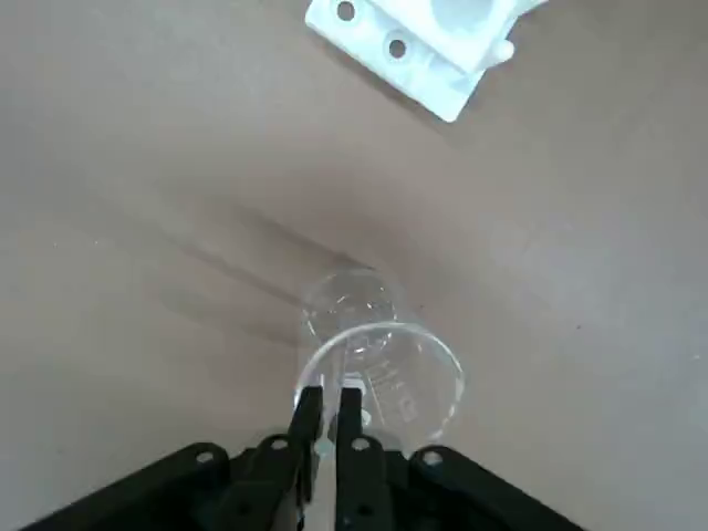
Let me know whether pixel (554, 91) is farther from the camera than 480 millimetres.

No

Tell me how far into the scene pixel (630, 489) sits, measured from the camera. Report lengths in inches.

14.8

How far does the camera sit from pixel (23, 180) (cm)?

22.9

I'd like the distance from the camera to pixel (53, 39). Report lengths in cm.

21.3

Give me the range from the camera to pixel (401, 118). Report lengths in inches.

9.8

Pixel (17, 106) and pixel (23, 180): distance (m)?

0.038

